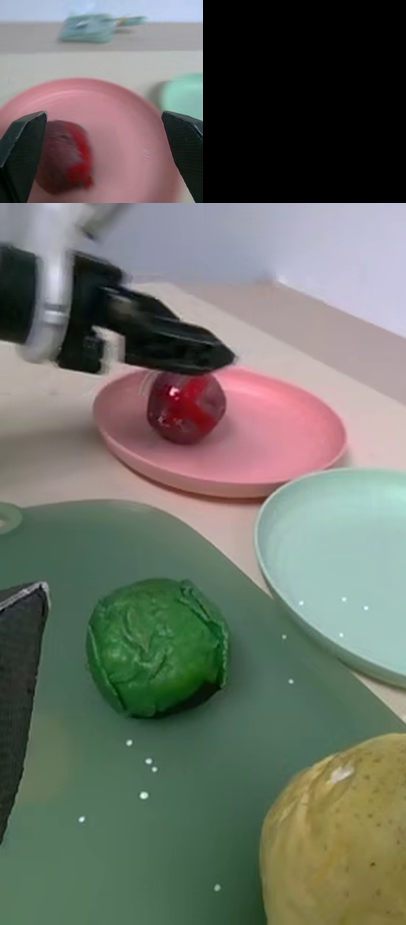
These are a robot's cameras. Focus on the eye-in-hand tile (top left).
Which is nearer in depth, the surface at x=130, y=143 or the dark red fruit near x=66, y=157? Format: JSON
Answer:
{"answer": "dark red fruit near x=66, y=157"}
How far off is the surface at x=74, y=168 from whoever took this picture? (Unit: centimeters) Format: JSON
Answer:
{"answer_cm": 12.0}
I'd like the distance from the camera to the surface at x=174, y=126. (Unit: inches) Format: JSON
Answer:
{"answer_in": 3.6}
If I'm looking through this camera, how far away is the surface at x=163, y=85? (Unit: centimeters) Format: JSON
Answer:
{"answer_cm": 27.6}
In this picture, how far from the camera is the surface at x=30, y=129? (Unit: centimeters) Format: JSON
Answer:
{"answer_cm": 7.5}
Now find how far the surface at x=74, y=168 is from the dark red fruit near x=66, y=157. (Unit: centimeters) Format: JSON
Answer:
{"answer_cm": 1.0}
